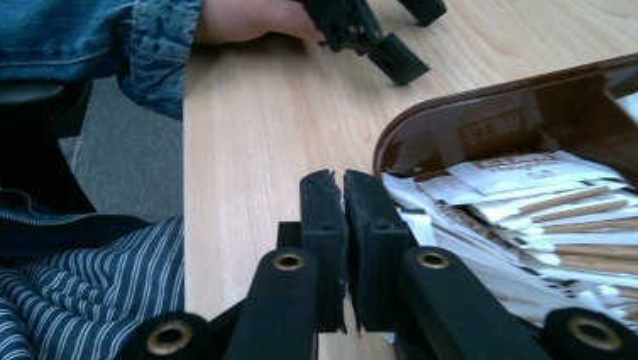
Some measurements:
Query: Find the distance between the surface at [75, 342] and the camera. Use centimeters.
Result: 21.2
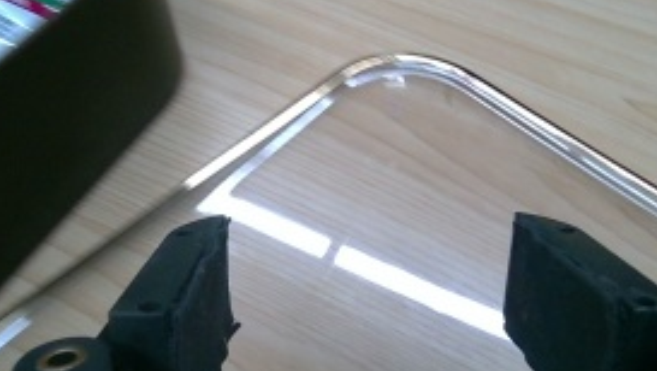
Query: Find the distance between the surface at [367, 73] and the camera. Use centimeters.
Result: 22.4
